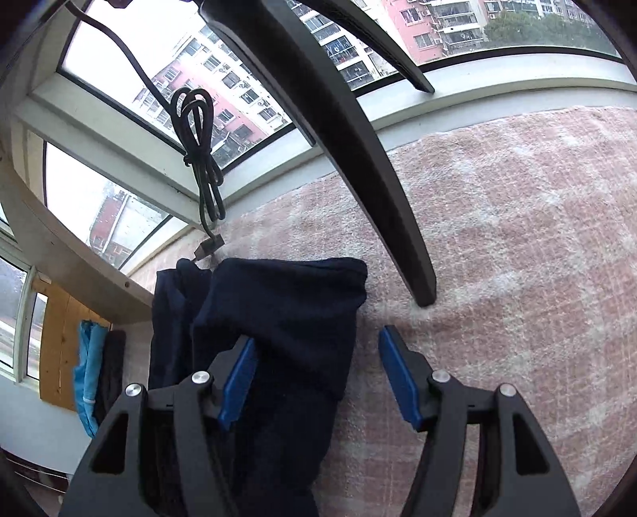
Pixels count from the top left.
nearer of the point at (525,311) and the point at (447,183)	the point at (525,311)
measured depth of the point at (498,369)	0.10 m
the point at (432,345) depth (from camera)	0.13 m
nearer item, the point at (319,366) vs the point at (348,243)	the point at (319,366)
estimated depth of the point at (383,381)	0.14 m
Euclidean the point at (432,345)–the point at (447,183)	0.12 m
